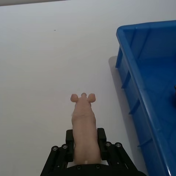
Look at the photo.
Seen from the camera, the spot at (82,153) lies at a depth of 148 mm.
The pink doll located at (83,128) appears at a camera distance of 159 mm.
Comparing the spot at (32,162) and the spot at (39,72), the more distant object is the spot at (39,72).
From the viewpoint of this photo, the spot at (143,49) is 252 mm away.
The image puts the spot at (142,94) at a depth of 148 mm.
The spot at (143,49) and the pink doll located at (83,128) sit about 175 mm from each other.
